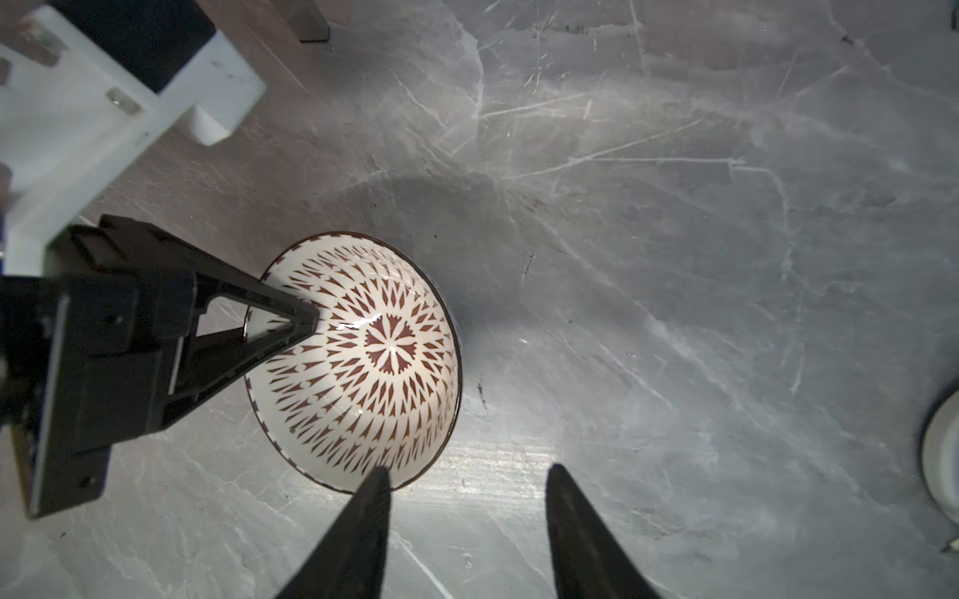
How far ahead of the fingertips is the white lattice bowl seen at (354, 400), measured along the gripper's pointing direction? In millimetres, please. Leave out the unit.
Answer:
81
How far do I shift left or right to line up with the white lattice bowl? In millimetres, please.
Answer:
65 to the left
